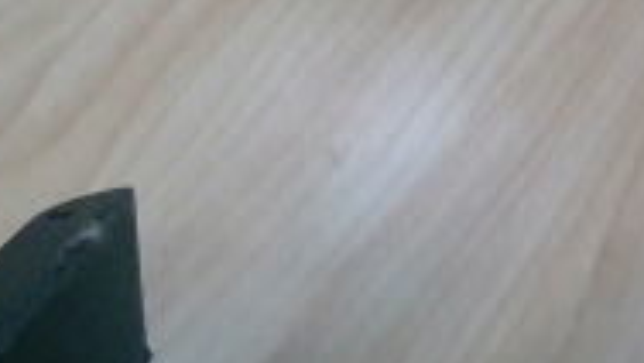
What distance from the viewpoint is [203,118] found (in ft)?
0.487

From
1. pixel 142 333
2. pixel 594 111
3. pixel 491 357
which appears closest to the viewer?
pixel 142 333

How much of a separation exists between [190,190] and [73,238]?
5.7 centimetres

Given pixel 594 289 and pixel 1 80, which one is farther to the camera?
pixel 1 80

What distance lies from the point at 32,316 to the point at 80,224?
1.8cm

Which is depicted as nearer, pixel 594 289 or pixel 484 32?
pixel 594 289

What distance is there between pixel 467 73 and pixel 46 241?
9.4 centimetres

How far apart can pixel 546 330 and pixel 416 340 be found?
21mm

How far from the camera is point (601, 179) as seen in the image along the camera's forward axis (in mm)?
134

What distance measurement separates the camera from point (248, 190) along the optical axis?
0.138 meters

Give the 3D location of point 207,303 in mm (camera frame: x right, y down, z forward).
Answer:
(-19, 21, 126)

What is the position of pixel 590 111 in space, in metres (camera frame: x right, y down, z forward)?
(0.052, -0.013, 0.143)

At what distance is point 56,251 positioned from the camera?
79 mm

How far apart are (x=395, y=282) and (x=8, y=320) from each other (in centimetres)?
7.2

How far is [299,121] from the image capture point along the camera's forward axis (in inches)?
5.75

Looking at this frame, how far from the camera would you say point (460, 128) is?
14.2cm

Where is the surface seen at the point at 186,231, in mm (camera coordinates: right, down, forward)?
(-24, 9, 135)

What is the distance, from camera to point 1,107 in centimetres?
15.4

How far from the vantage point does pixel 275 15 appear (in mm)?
162

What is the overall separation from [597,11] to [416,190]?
0.059 meters

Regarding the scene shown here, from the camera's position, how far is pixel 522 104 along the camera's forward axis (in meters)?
0.145

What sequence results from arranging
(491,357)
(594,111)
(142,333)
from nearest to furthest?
(142,333) < (491,357) < (594,111)

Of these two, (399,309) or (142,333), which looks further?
(399,309)
